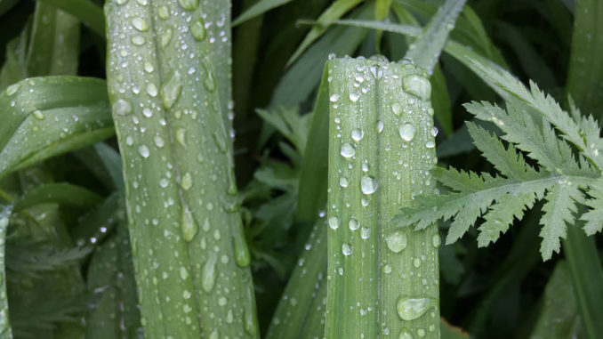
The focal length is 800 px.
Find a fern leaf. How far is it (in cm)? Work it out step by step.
Pixel: (558, 215)
Opposite edges: (544, 259), (569, 181)
Apparent size = √((569 - 544)² + (259 - 181)²) = 82 px
Physical size ≈ 1.7 cm
Distance = focal length · physical size / apparent size = 800 · 1.7 / 82 = 16.6 cm
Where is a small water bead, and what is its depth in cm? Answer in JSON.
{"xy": [414, 307], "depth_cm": 17.3}
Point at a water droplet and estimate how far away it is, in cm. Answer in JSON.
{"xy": [209, 272], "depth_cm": 18.7}
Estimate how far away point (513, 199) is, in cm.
16.4
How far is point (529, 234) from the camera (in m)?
0.271
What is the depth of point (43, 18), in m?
0.241
